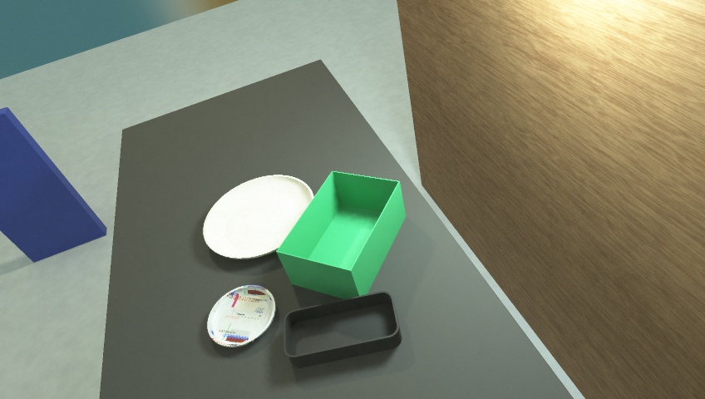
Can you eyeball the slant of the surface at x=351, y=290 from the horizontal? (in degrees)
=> 90
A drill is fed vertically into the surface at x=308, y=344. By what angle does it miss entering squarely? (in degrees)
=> 0
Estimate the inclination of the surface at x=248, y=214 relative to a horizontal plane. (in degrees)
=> 0
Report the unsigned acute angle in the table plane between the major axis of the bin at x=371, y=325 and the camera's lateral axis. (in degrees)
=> 6
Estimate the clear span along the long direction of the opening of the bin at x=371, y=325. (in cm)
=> 19.0
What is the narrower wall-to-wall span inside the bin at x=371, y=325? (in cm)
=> 8.6
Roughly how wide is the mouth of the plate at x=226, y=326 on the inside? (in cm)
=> 12.4
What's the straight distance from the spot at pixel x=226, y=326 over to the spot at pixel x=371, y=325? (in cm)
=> 27.8
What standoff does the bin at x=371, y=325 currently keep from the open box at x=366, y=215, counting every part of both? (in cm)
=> 0.8
